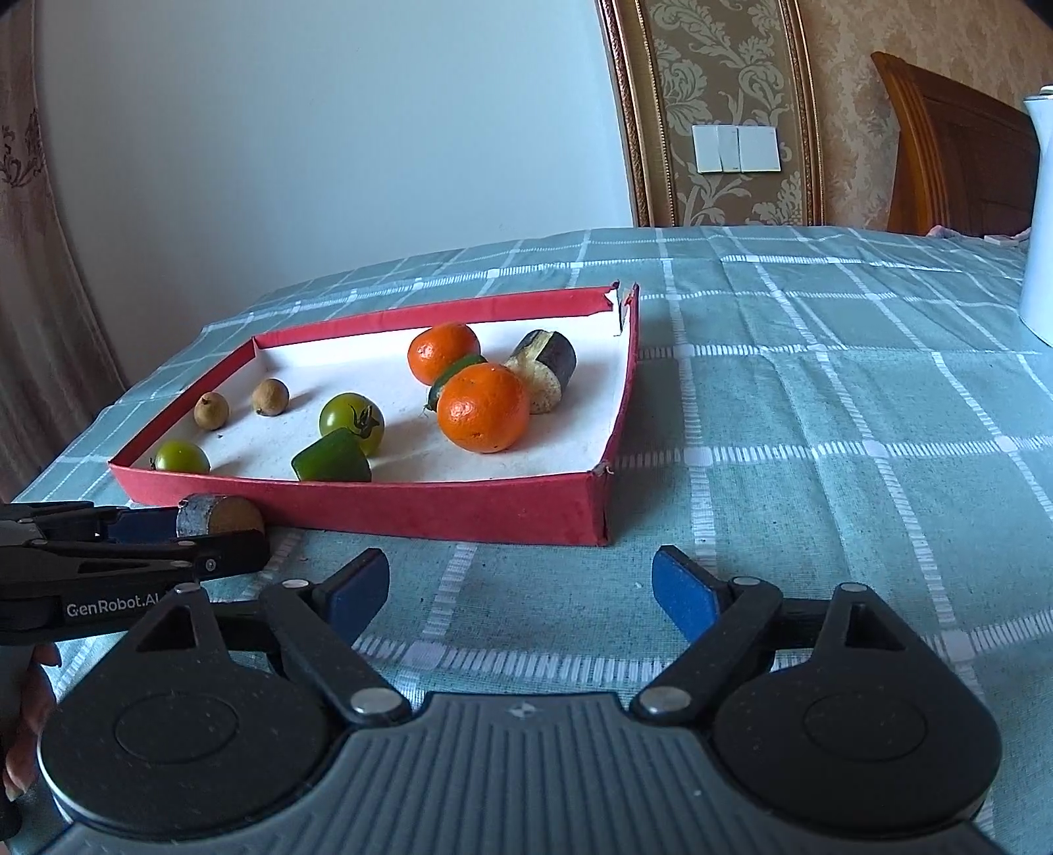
Query: Width of the orange fruit seen at (484,405) please.
Options: 2.2cm | 1.2cm | 0.6cm | 4.2cm
Result: 4.2cm
Query: Let me know the depth of the orange fruit seen at (484,405).
Options: 21.8cm | 11.7cm
Result: 21.8cm
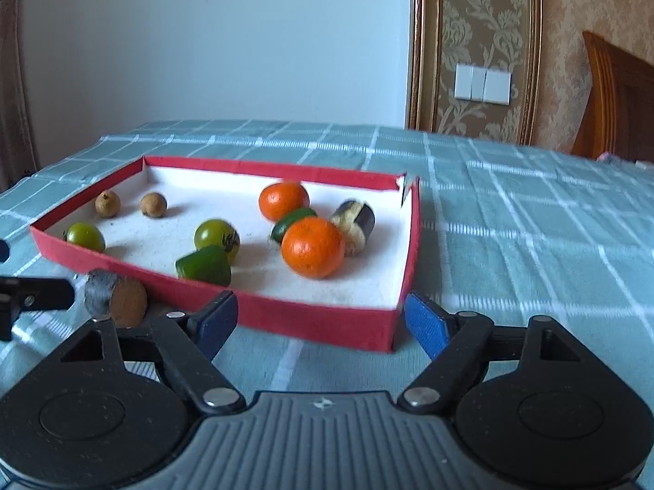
Query: Let me know the depth of the tray.
Options: 16.6cm | 8.0cm
Result: 16.6cm
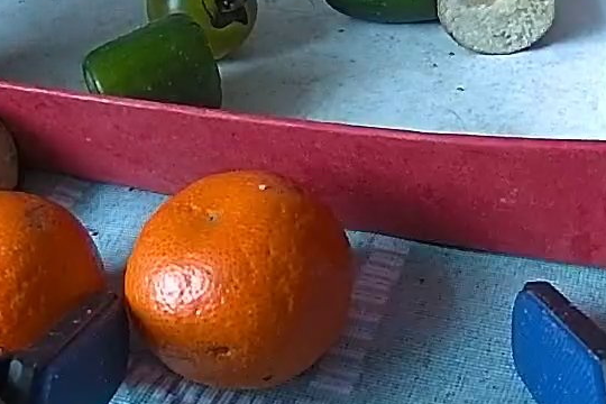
Query: Let me know the depth of the orange seen at (239,278).
Options: 10.1cm | 14.3cm
Result: 14.3cm
